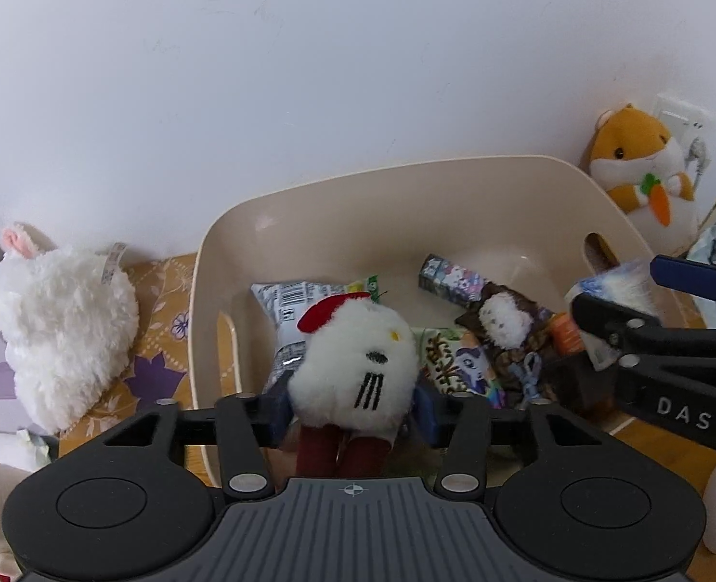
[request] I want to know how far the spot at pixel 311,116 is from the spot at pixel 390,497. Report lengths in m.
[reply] Roughly 0.279 m.
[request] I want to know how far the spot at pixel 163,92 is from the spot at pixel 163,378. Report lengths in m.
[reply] Roughly 0.242 m.
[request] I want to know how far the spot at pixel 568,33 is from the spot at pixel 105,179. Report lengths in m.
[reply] Roughly 0.437 m.
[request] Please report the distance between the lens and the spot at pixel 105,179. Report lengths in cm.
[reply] That's 26.2 cm.
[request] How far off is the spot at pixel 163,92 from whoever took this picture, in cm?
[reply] About 21.6 cm from the camera.
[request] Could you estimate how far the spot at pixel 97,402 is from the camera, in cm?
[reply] That's 26.9 cm.
